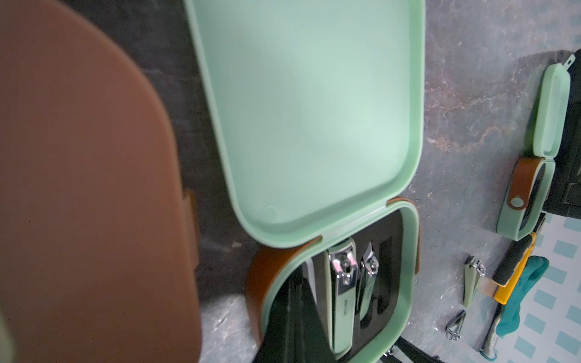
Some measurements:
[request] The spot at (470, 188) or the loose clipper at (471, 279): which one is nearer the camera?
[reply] the spot at (470, 188)
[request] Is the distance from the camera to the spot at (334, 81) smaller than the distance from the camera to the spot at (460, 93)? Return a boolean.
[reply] true
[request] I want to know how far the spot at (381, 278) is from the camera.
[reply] 140 mm
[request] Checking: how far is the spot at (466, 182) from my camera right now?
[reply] 199 mm
